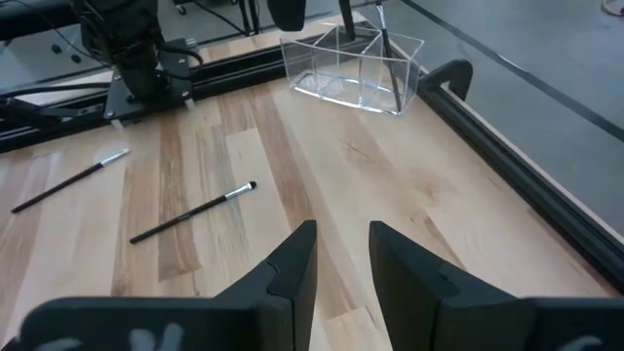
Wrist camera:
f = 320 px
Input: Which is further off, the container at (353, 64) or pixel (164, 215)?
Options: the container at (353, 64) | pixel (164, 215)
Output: the container at (353, 64)
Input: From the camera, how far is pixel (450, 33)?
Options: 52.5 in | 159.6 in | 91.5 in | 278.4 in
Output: 91.5 in
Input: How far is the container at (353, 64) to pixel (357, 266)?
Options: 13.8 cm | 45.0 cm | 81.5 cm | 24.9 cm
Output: 24.9 cm
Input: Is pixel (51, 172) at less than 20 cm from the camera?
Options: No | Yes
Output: No
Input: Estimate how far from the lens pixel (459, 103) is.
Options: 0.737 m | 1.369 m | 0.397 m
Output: 0.397 m
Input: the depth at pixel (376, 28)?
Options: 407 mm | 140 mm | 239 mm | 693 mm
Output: 407 mm
